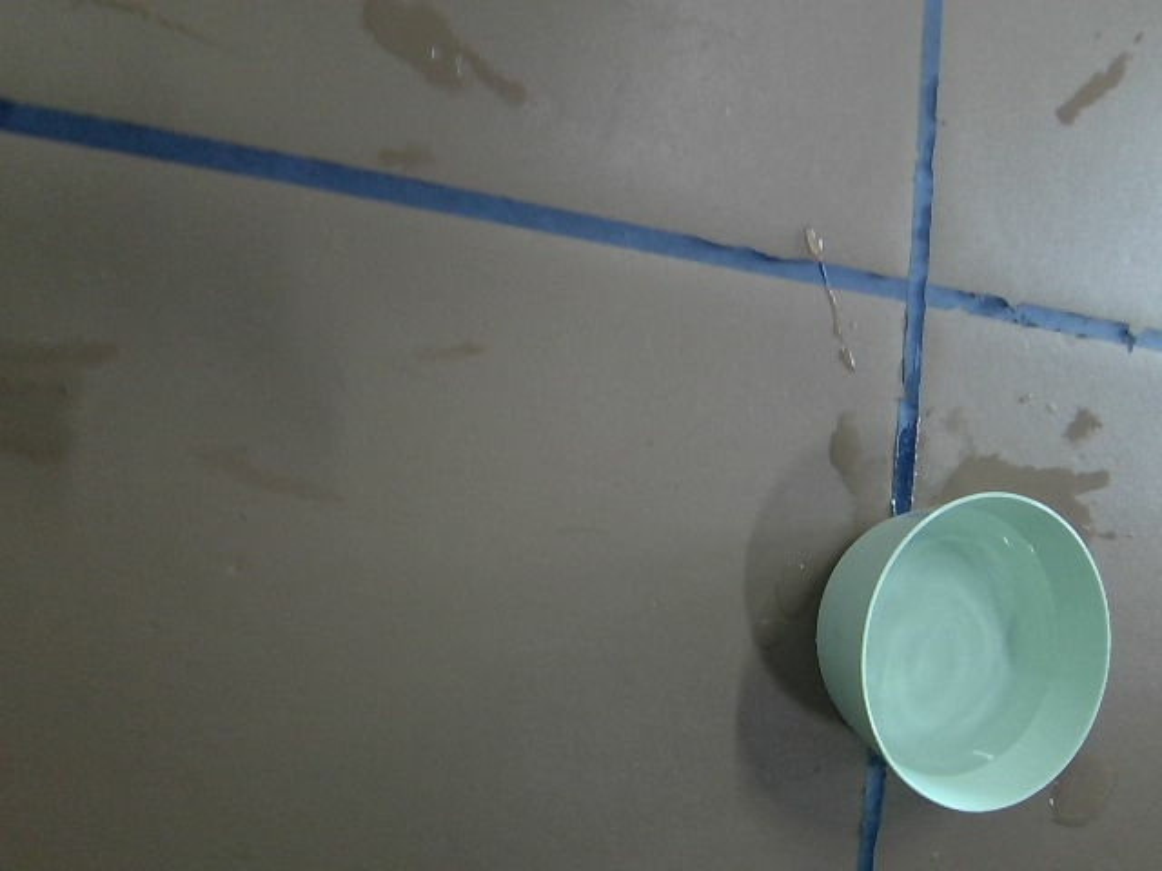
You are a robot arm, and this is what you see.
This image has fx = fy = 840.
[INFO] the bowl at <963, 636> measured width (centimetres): 12
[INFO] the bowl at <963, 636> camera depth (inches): 14
